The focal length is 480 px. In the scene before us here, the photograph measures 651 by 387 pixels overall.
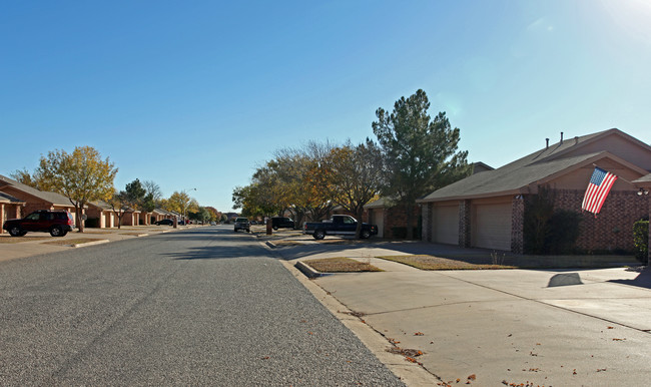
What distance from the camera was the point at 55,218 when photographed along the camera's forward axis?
34250 mm

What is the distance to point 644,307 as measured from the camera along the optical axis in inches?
336

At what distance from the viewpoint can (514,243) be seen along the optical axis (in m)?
20.4

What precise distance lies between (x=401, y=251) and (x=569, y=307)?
45.4ft

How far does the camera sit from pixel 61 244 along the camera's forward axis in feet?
88.2

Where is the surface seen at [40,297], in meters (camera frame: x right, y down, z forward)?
(-5.77, 2.10, 9.81)

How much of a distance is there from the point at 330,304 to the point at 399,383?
4.91 metres

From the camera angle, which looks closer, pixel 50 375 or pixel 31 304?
pixel 50 375

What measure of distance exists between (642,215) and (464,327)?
1741 cm

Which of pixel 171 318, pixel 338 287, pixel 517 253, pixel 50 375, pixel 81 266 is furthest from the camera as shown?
pixel 517 253

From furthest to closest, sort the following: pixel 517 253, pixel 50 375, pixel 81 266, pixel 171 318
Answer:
1. pixel 517 253
2. pixel 81 266
3. pixel 171 318
4. pixel 50 375

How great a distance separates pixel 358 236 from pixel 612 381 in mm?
28573

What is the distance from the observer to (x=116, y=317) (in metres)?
8.05

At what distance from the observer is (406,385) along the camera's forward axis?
5.07 m

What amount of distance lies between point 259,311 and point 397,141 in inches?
1053

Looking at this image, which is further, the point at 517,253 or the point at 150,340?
the point at 517,253

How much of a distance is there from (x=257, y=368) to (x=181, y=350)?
126cm

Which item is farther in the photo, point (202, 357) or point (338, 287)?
point (338, 287)

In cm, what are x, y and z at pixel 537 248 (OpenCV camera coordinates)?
(850, 219, 1944)

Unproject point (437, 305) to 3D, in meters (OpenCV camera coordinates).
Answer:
(2.10, 2.10, 9.13)

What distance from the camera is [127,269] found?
14.9 m

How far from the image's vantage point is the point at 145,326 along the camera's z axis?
741cm

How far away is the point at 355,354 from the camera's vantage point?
6168 mm
